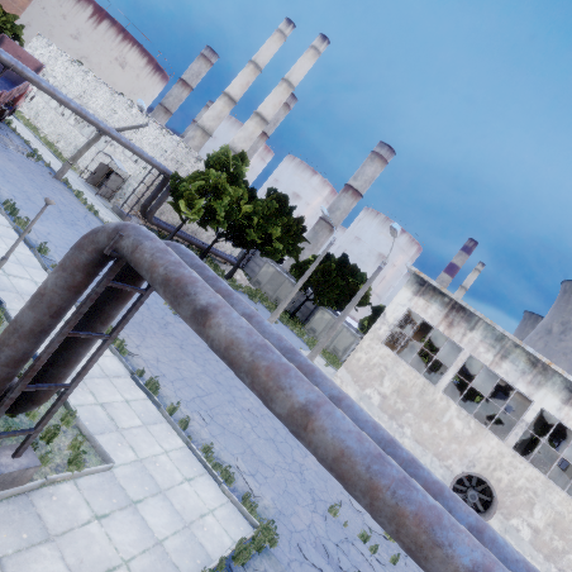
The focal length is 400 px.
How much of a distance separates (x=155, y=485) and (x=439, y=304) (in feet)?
57.4

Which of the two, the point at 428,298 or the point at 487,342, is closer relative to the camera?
the point at 487,342

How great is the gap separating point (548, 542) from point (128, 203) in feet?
115

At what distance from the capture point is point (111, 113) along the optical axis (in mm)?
37556

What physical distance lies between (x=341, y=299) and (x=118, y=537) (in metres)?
36.8

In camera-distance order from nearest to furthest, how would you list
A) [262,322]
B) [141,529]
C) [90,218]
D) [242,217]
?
[262,322] → [141,529] → [90,218] → [242,217]

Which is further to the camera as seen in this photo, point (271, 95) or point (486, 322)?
point (271, 95)

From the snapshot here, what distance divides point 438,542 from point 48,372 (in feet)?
22.5

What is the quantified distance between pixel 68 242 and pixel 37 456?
14.1m

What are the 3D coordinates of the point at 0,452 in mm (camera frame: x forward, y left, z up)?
(7847, 4948, -2850)

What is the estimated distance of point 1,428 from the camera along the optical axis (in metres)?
9.11

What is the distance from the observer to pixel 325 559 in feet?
41.4

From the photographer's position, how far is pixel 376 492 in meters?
4.39

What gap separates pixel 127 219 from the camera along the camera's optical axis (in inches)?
1280

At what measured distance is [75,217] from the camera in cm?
2507

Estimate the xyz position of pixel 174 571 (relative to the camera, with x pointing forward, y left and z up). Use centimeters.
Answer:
(894, 219, -566)

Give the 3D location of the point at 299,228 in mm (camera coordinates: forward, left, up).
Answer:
(40407, -1473, 5963)

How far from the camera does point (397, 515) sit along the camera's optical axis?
4.28m

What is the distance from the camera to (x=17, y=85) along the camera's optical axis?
30.9m

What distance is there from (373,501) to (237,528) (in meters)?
8.19

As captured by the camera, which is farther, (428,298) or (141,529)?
(428,298)

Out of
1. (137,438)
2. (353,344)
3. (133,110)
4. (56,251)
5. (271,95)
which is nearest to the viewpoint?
(137,438)

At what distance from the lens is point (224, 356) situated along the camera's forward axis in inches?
213
